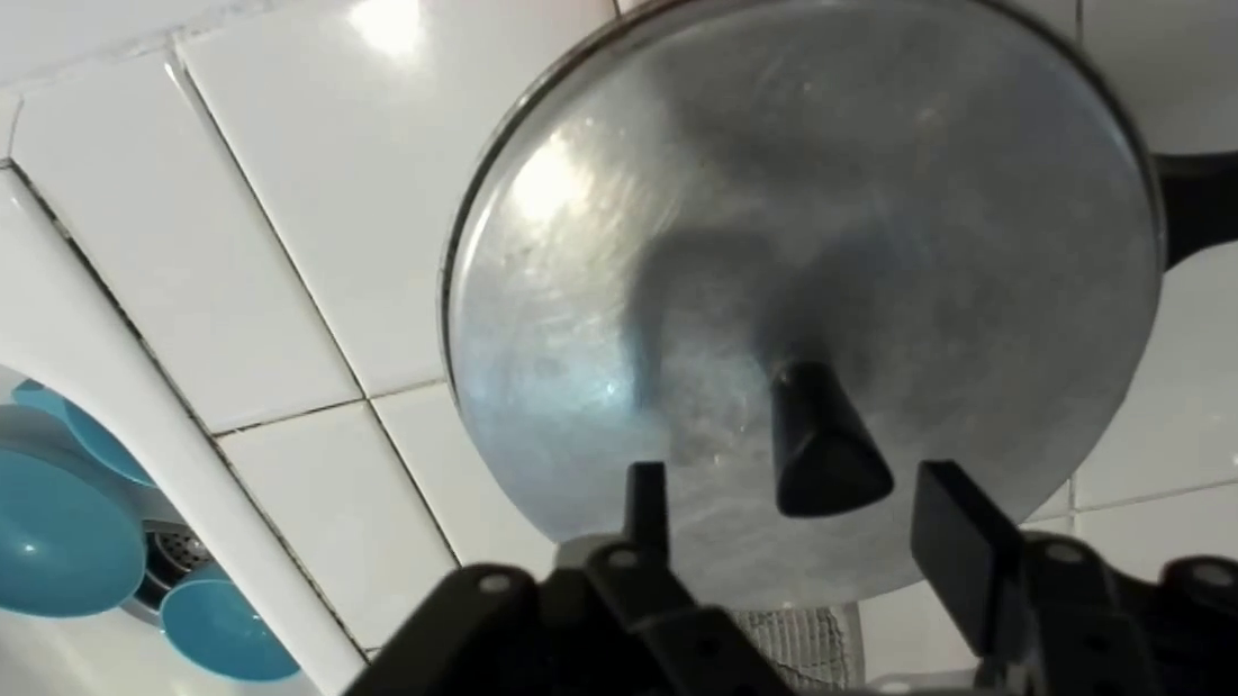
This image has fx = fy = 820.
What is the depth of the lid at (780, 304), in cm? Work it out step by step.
Real size ≈ 14.9 cm
Opposite edges: (445, 304), (1157, 304)
Size in the image = 1157 - 445 = 712 px
Distance from the camera = focal length · real size / size in the image = 820 · 14.9 / 712 = 17.2 cm
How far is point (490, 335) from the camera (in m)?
0.176
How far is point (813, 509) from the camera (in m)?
0.153
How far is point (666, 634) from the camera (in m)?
0.098
